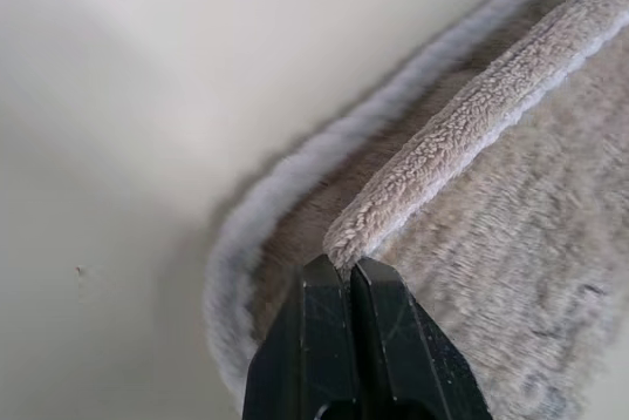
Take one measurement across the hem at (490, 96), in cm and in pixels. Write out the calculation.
True size: about 1.4 cm
Opposite edges: (474, 78), (514, 123)
Apparent size = sqrt((514 - 474)^2 + (123 - 78)^2) = 60 px
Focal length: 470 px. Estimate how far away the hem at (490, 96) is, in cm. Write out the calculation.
Depth = focal length * true size / apparent size = 470 * 1.4 / 60 = 11.0 cm
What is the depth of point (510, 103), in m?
0.10
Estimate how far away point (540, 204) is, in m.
0.11
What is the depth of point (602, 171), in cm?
12.4
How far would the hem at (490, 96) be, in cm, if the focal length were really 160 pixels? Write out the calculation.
Depth = focal length * true size / apparent size = 160 * 1.4 / 60 = 3.7 cm
